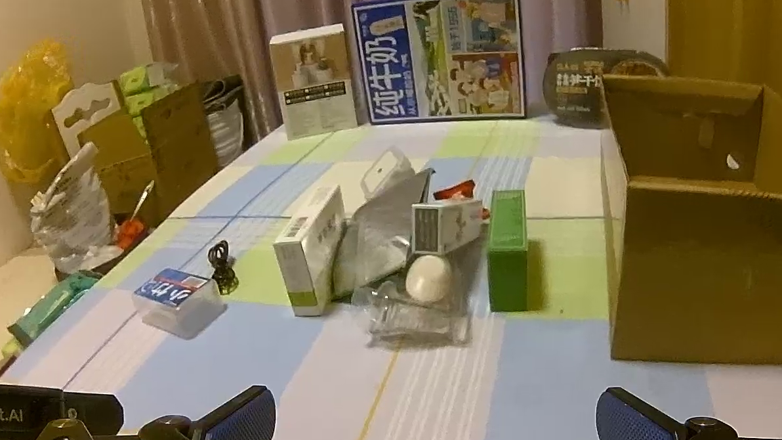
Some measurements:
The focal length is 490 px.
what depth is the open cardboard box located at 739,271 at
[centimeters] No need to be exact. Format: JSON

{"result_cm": 26}

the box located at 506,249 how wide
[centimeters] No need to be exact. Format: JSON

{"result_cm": 3}

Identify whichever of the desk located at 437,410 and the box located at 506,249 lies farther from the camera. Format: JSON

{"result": "box"}

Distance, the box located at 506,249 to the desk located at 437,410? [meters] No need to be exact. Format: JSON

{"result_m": 0.13}

